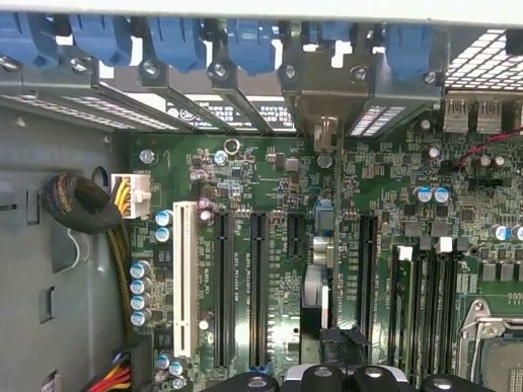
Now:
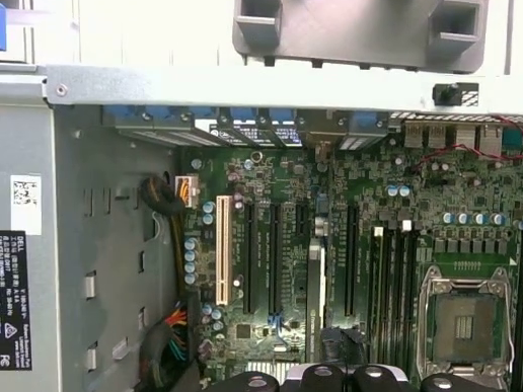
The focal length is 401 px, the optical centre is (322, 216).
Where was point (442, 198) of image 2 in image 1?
[492, 204]
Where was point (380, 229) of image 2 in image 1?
[408, 250]
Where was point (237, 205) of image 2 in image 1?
[204, 214]
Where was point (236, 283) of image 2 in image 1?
[203, 324]
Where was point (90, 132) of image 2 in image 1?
out of view
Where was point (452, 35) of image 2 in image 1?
out of view
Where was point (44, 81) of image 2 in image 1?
out of view
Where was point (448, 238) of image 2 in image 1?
[500, 261]
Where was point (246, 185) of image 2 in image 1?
[218, 187]
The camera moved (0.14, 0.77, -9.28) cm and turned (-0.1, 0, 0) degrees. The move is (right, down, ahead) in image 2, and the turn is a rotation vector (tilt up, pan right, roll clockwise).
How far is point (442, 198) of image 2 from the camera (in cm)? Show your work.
Same point in image 1: (492, 204)
Lens distortion: small
Without the rotation = (492, 204) rotated by (0.1, 0, 0) degrees = (492, 203)
Shift in x = 492 - 442 = 50 px
Pixels from centre = 492 - 322 = 170 px
Depth = (focal length * move right - pixels from centre * move ahead) / shift = (401 * 0.14 - 170 * (-9.28)) / 50 = (56.14 - (-1577.6)) / 50 = 1633.74 / 50 = 32.7 cm
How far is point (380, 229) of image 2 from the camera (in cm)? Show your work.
Same point in image 1: (408, 250)
Lens distortion: small
Without the rotation = (408, 250) rotated by (0.1, 0, 0) degrees = (408, 249)
Shift in x = 408 - 380 = 28 px
Pixels from centre = 408 - 322 = 86 px
Depth = (focal length * move right - pixels from centre * move ahead) / shift = (401 * 0.14 - 86 * (-9.28)) / 28 = (56.14 - (-798.08)) / 28 = 854.22 / 28 = 30.5 cm
